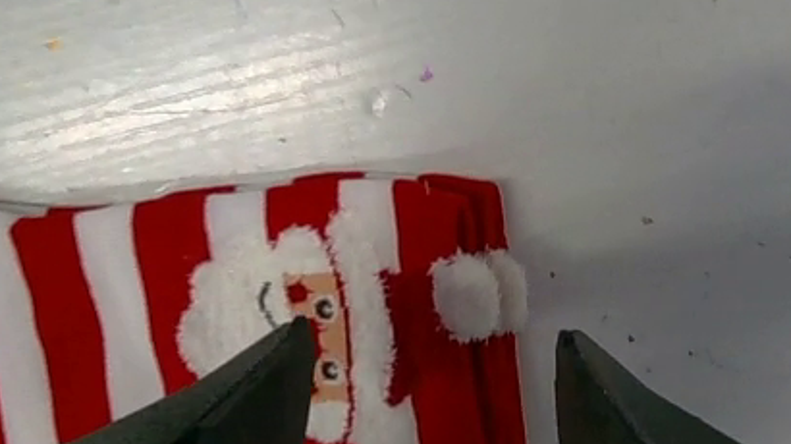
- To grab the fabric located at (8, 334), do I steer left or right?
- Left for the fabric.
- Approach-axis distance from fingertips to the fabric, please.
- 1.6 cm or so.
